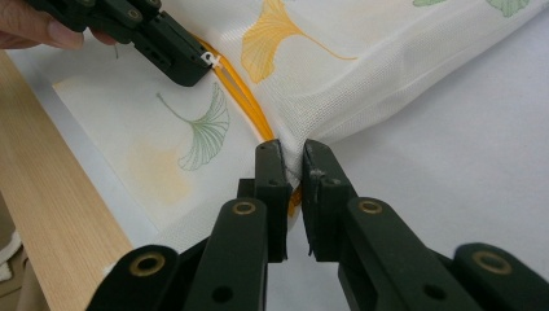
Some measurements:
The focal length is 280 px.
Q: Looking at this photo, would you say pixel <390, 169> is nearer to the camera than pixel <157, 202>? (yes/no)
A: Yes.
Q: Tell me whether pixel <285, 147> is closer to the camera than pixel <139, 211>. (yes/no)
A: Yes.
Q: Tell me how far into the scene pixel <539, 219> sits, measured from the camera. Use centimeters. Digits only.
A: 12.0
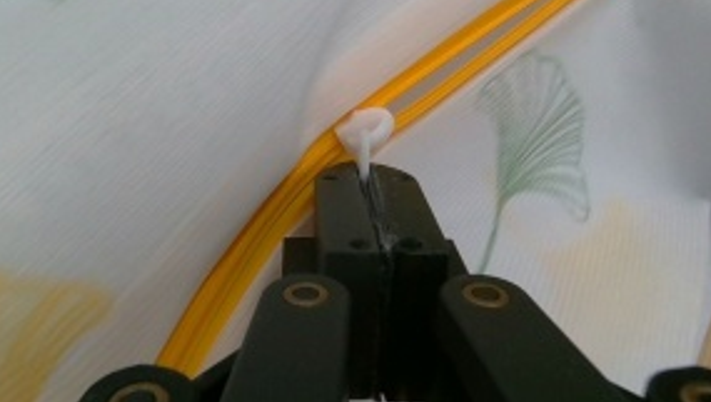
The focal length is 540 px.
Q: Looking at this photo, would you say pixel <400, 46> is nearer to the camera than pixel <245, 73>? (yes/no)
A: No.
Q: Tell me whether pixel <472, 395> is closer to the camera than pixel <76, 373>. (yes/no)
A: Yes.
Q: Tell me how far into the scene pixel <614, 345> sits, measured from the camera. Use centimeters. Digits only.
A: 14.5
